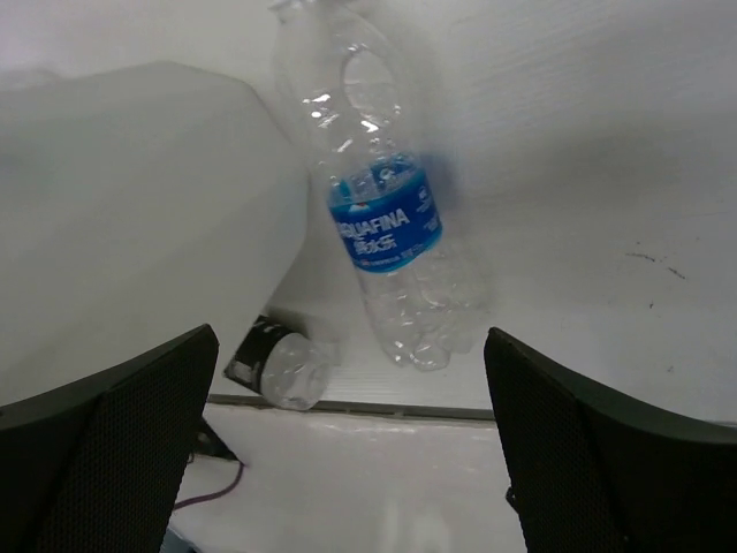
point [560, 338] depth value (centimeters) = 30.9
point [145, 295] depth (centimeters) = 17.8
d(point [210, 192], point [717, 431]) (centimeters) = 20.7
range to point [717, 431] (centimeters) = 6.6
